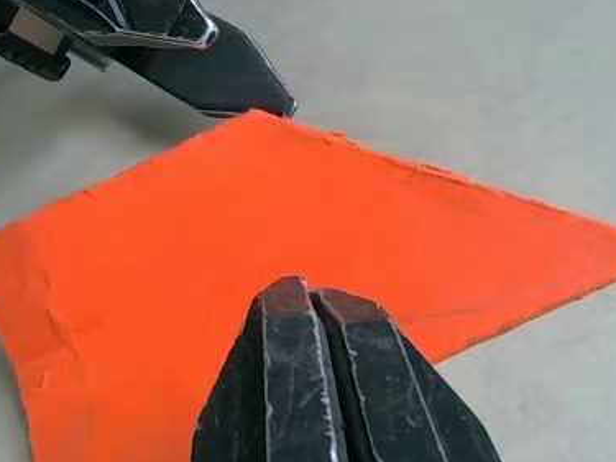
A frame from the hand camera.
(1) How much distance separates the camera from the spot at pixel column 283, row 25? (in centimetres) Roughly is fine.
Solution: 22 centimetres
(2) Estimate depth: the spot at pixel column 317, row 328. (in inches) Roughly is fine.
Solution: 3 inches
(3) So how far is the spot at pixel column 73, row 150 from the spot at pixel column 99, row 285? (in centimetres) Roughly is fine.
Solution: 8 centimetres
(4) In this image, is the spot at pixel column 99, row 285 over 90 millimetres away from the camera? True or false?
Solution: true
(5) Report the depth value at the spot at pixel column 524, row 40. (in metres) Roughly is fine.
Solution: 0.19 metres
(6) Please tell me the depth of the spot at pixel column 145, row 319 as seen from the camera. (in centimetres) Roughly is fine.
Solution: 15 centimetres
